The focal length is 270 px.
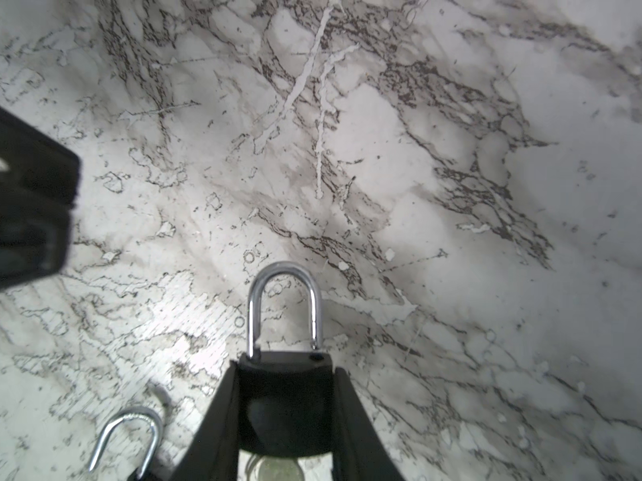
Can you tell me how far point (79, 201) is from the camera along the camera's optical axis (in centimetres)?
13.1

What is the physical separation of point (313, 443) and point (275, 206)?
94mm

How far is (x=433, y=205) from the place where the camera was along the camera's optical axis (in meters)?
0.142

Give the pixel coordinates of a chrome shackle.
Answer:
(316, 321)

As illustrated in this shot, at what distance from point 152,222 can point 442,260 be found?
0.150 meters

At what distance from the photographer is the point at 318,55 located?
0.141m

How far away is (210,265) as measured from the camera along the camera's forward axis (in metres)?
0.134

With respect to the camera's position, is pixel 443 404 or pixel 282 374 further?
pixel 443 404

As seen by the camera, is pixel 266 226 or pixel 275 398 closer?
pixel 275 398

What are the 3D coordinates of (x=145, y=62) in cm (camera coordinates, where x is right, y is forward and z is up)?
(-9.7, 13.6, 9.3)

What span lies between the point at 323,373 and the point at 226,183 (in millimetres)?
97

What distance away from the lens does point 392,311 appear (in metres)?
0.139

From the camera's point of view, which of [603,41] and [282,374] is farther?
[603,41]

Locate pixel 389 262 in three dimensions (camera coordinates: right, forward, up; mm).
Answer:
(33, 140, -10)

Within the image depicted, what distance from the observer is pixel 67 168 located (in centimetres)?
6.3

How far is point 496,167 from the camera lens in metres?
0.144

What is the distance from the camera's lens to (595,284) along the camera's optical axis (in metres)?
0.145

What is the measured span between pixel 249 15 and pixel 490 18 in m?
0.127
